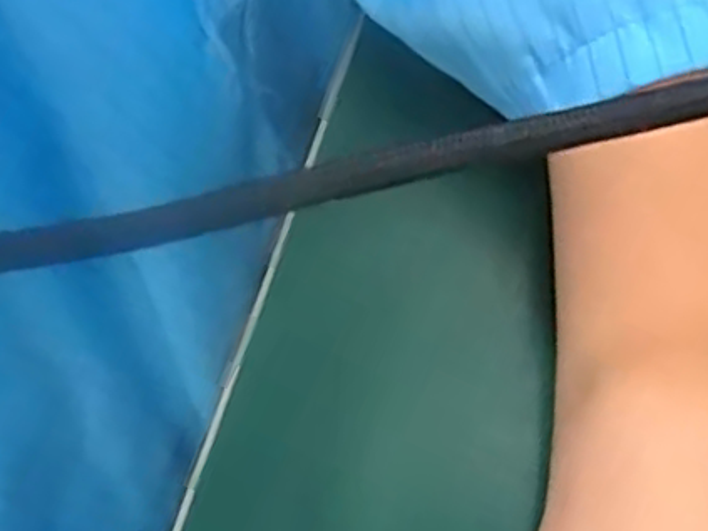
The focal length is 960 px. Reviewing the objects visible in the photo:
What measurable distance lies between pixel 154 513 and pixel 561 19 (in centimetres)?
15.2

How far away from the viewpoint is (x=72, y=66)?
17.8cm

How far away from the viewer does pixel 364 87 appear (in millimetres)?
234

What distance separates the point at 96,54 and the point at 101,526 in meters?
0.109

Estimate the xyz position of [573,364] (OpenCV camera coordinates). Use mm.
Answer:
(38, 17, 163)

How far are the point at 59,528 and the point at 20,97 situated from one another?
97 mm

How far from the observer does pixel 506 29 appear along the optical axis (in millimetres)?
178

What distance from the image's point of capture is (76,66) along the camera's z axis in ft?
0.586

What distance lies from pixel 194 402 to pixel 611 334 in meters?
0.117

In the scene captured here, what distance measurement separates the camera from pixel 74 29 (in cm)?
17.6

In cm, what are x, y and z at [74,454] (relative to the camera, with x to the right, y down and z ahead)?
(-6.0, 4.2, 21.6)

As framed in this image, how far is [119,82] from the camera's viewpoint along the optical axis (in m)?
0.185

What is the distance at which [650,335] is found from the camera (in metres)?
0.154

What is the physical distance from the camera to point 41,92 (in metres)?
0.176

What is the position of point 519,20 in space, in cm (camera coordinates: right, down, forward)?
(3.1, -4.4, 17.6)

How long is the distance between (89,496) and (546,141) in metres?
0.142

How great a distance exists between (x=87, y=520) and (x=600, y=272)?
0.131 metres

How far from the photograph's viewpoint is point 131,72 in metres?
0.186
